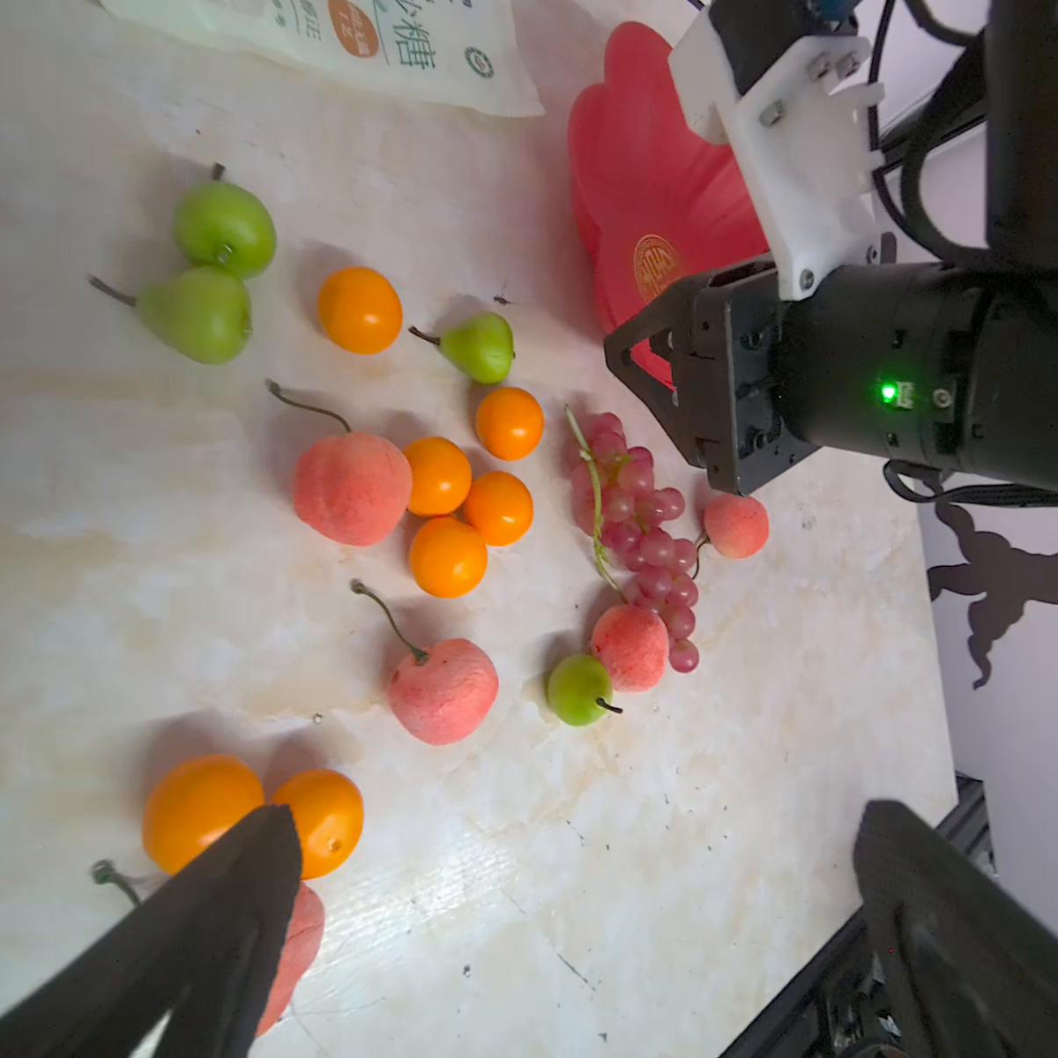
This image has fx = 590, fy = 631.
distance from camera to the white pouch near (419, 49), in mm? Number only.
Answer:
290
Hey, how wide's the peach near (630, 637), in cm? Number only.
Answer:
3.9
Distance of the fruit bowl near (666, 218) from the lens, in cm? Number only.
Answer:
42.3
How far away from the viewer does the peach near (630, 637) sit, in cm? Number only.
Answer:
30.2
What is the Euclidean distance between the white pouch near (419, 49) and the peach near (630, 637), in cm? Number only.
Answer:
29.2
